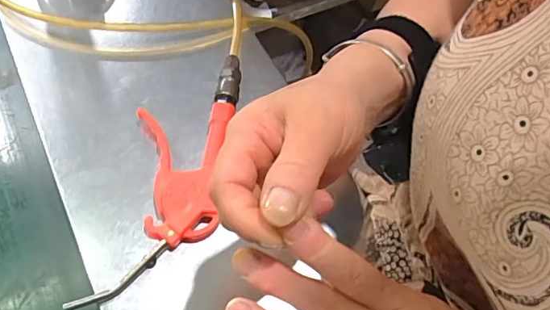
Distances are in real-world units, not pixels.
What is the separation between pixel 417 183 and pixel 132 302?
23.6 centimetres

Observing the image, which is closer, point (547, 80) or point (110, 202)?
point (547, 80)

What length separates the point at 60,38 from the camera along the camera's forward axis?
475 millimetres

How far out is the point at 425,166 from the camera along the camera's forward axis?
23.0 centimetres

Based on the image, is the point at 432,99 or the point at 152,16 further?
the point at 152,16

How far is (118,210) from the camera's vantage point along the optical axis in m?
0.381

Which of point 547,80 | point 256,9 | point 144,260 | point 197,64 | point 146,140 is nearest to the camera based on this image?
point 547,80

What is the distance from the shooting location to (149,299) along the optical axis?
355mm

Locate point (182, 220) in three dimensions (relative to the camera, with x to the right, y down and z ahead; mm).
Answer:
(-74, 52, 364)

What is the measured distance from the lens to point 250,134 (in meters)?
0.222

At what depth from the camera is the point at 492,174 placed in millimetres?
200

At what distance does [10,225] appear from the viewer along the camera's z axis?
381 mm

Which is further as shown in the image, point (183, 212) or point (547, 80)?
point (183, 212)

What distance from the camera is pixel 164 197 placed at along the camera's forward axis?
0.374 m

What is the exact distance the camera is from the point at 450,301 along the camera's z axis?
27.7 centimetres

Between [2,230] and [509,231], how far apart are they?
14.80 inches

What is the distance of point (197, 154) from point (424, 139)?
0.241 metres

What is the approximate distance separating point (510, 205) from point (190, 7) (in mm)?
413

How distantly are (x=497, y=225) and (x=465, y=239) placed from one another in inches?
0.74

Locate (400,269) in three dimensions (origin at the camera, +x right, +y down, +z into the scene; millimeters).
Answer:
(89, 82, 341)

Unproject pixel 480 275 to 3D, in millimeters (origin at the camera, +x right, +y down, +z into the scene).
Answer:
(89, 53, 211)

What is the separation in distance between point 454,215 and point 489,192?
0.022 m

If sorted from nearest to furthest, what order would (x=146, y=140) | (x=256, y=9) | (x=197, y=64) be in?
(x=146, y=140) → (x=197, y=64) → (x=256, y=9)
